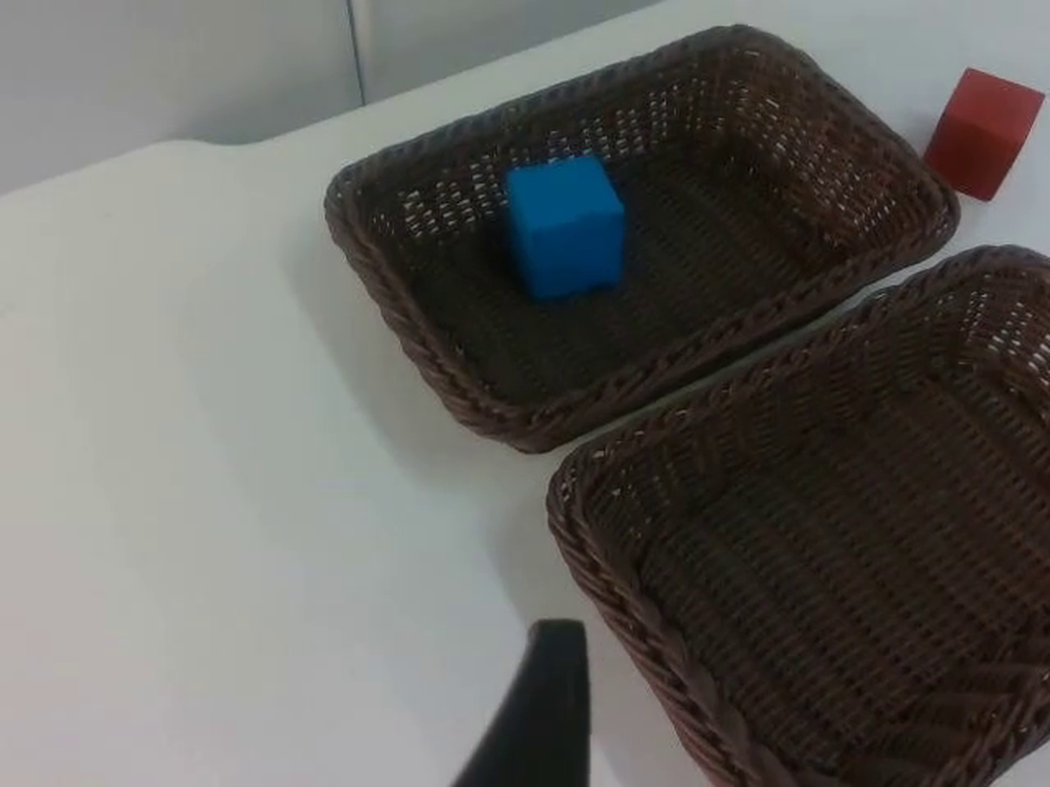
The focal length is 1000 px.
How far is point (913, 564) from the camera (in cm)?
46.4
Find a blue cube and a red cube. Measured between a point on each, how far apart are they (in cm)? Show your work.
Blue cube: pixel (566, 209), depth ≈ 50.7 cm
Red cube: pixel (986, 123), depth ≈ 58.4 cm
Offset in the image plane ≈ 25.2 cm
Depth offset = 58.4 - 50.7 = 7.7 cm
Straight-line distance = √(offset in the image plane² + depth offset²) = √(25.2² + 7.7²) = 26.4 cm
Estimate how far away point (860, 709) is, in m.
0.427
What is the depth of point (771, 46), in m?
0.588
